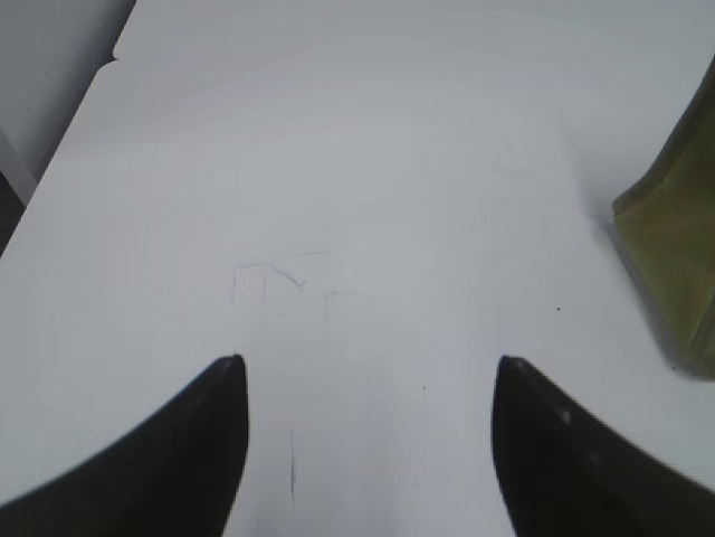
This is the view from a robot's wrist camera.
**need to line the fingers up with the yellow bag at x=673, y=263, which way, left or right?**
Right.

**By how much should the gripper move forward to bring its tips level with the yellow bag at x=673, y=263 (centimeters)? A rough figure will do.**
26cm.

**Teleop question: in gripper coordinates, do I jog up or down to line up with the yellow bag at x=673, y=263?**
Down.

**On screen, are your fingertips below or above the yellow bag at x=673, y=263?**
Below.

